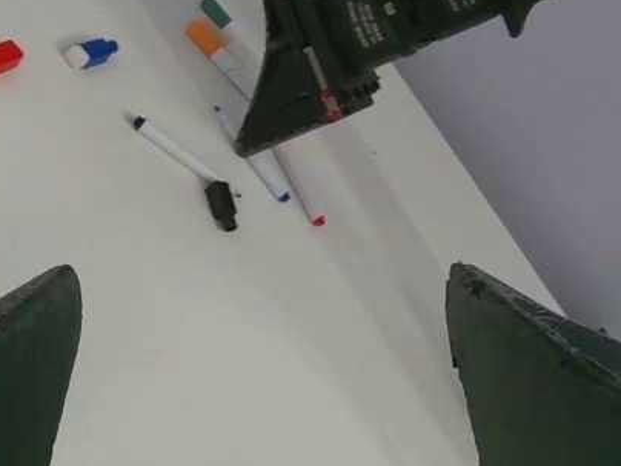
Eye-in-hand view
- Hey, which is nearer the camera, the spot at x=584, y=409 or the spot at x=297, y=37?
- The spot at x=584, y=409
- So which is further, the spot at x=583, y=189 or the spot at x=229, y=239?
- The spot at x=583, y=189
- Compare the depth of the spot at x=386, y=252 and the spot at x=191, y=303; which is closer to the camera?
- The spot at x=191, y=303
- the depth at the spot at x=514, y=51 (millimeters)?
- 762 millimeters
